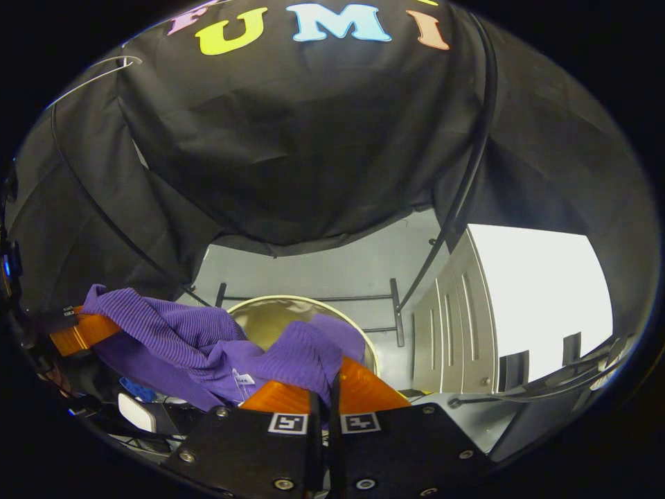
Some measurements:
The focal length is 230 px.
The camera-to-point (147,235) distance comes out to 79.2 centimetres.
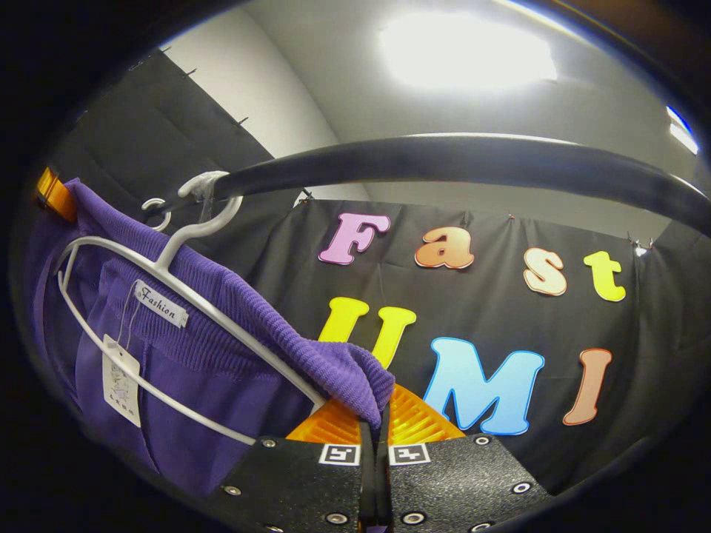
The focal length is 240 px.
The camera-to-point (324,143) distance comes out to 190.4 centimetres.
